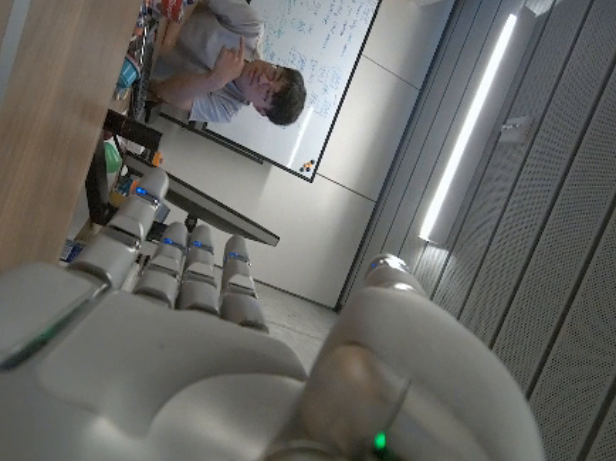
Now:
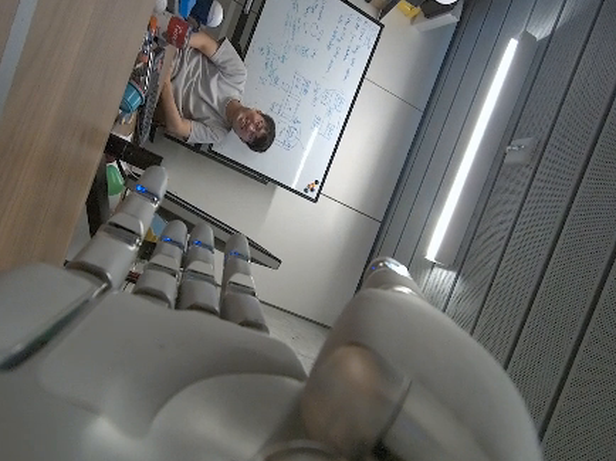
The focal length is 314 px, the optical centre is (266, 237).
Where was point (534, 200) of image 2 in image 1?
[527, 179]
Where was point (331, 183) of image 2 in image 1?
[327, 163]
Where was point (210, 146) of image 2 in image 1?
[205, 125]
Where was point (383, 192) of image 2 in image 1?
[379, 171]
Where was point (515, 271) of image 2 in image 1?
[506, 249]
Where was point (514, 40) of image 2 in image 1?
[513, 16]
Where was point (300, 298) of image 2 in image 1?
[295, 278]
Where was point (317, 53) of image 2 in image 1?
[313, 27]
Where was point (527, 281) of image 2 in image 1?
[517, 258]
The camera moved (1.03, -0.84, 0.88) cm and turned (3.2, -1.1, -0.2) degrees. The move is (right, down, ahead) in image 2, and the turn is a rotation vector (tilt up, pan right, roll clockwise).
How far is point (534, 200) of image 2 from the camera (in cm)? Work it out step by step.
In image 1: (527, 179)
Lens distortion: small
With the camera's turn undone = (527, 179) rotated by (-3.2, 1.1, 0.2) degrees = (535, 197)
Disparity in y = 197 − 200 = -3 px, too small to triangulate
Estimated depth ≈ 141.2 cm
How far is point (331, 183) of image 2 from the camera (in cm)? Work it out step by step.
In image 1: (327, 163)
Lens distortion: small
With the camera's turn undone = (327, 163) rotated by (-3.2, 1.1, 0.2) degrees = (333, 181)
Disparity in x = 333 − 331 = 2 px, too small to triangulate
Estimated depth ≈ 223.9 cm
